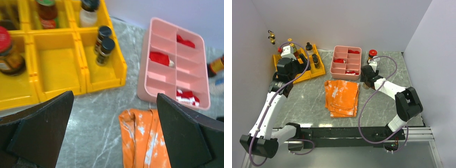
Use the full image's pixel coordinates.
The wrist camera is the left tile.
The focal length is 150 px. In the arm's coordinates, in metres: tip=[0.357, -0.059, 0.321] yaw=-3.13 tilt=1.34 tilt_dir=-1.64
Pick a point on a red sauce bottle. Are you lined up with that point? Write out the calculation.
Red sauce bottle: at (46, 8)
Spot straight below the gripper: (83, 129)
Offset right in the image ≈ -0.141 m
Offset up in the image ≈ 0.270 m
Image right, in the arm's axes = (cos(yaw), sin(yaw)) = (cos(-3.13), sin(-3.13)) = (-1.000, -0.012)
Image up, in the arm's axes = (-sin(yaw), cos(yaw)) = (0.012, -1.000)
Move = offset right × image right + offset up × image up = -0.141 × (-1.000, -0.012) + 0.270 × (0.012, -1.000) = (0.144, -0.268) m
Target = tip + move = (0.357, -0.059) + (0.144, -0.268) = (0.501, -0.327) m
Length of the move = √(0.144² + (-0.268)²) = 0.304 m
Lined up (within 0.02 m)? 0.304 ≥ 0.02, so no
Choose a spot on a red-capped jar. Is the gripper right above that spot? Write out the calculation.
Red-capped jar: at (7, 54)
Spot straight below the gripper: (83, 129)
Offset right in the image ≈ -0.190 m
Offset up in the image ≈ 0.132 m
Image right, in the arm's axes = (cos(yaw), sin(yaw)) = (cos(-3.13), sin(-3.13)) = (-1.000, -0.012)
Image up, in the arm's axes = (-sin(yaw), cos(yaw)) = (0.012, -1.000)
Move = offset right × image right + offset up × image up = -0.190 × (-1.000, -0.012) + 0.132 × (0.012, -1.000) = (0.192, -0.130) m
Target = tip + move = (0.357, -0.059) + (0.192, -0.130) = (0.549, -0.189) m
Length of the move = √(0.192² + (-0.130)²) = 0.232 m
Lined up (within 0.02 m)? 0.232 ≥ 0.02, so no
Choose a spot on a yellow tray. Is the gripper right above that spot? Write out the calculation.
Yellow tray: at (57, 67)
Spot straight below the gripper: (83, 129)
Offset right in the image ≈ -0.101 m
Offset up in the image ≈ 0.173 m
Image right, in the arm's axes = (cos(yaw), sin(yaw)) = (cos(-3.13), sin(-3.13)) = (-1.000, -0.012)
Image up, in the arm's axes = (-sin(yaw), cos(yaw)) = (0.012, -1.000)
Move = offset right × image right + offset up × image up = -0.101 × (-1.000, -0.012) + 0.173 × (0.012, -1.000) = (0.103, -0.172) m
Target = tip + move = (0.357, -0.059) + (0.103, -0.172) = (0.460, -0.231) m
Length of the move = √(0.103² + (-0.172)²) = 0.200 m
Lined up (within 0.02 m)? 0.200 ≥ 0.02, so no
